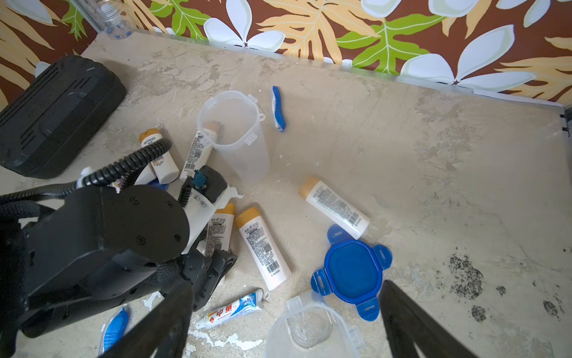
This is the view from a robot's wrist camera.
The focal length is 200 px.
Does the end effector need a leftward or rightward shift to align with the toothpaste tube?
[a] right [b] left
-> b
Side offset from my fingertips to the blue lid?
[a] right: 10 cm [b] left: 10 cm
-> a
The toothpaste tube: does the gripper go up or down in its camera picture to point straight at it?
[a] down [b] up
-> a
